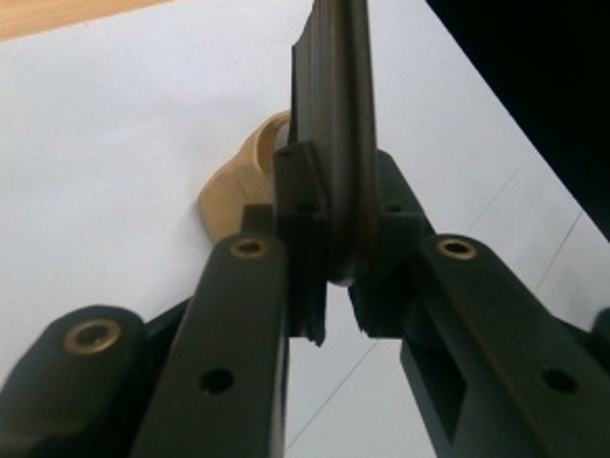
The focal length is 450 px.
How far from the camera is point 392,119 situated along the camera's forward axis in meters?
0.424

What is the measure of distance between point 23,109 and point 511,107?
0.666 meters

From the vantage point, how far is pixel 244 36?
367 millimetres

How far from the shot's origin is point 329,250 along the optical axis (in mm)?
88

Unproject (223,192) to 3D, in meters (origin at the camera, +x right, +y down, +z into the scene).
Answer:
(-0.047, -0.021, 0.260)

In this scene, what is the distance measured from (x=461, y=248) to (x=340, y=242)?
0.87 inches

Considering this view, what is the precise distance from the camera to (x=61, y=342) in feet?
0.199

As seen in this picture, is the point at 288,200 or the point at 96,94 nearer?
the point at 288,200

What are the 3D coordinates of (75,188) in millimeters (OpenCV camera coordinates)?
(-133, -24, 260)

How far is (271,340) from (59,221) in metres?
0.231

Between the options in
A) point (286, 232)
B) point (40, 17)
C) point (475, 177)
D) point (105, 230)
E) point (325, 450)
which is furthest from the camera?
point (475, 177)

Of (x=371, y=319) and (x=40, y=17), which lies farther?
(x=40, y=17)

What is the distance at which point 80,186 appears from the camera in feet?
0.859

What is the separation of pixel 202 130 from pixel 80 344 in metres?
0.274

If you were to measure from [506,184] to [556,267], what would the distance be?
0.332 feet

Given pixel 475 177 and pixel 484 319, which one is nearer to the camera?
pixel 484 319

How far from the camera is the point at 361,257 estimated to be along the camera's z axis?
0.085m

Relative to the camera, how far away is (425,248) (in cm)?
8.3

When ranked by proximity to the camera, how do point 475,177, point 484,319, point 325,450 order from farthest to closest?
point 475,177 → point 325,450 → point 484,319

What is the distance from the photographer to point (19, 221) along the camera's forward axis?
0.785 ft

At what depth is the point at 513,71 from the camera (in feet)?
2.239

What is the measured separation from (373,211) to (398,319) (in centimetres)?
2.4

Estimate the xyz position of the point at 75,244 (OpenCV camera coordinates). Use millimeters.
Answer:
(-128, 9, 250)
